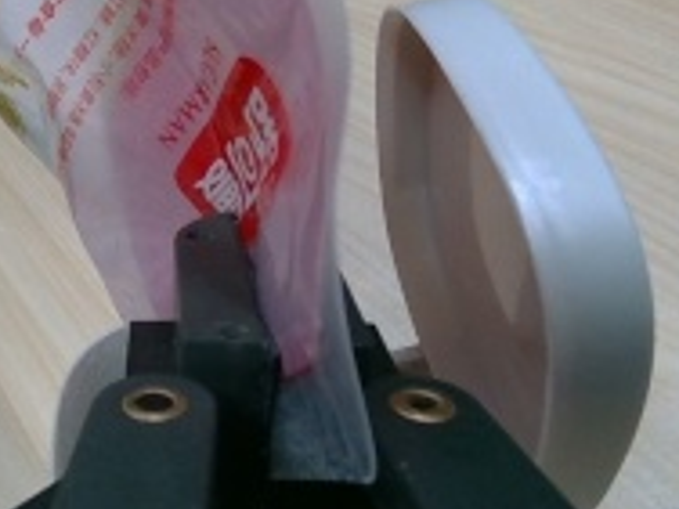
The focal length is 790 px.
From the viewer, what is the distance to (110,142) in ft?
0.434

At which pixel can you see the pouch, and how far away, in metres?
[135,30], 0.113 metres

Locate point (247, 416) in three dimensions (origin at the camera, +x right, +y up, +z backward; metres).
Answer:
(-0.010, -0.017, -0.080)

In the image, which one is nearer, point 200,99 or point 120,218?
point 200,99

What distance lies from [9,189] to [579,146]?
1.098 ft

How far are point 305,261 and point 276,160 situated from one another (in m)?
0.015

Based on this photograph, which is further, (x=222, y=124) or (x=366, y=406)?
(x=222, y=124)

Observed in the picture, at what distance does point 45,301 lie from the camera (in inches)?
12.78

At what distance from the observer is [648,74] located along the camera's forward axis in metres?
0.362

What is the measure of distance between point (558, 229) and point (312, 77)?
32 millimetres

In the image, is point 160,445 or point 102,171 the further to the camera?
point 102,171

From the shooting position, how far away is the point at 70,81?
0.131m

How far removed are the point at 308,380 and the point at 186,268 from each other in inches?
0.84

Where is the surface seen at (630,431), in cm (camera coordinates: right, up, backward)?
(3.4, -2.1, -10.5)

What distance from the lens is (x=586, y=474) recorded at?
9.5cm

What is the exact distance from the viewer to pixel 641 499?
9.98 inches

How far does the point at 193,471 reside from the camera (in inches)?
2.50

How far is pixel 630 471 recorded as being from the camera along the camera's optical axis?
0.849 ft
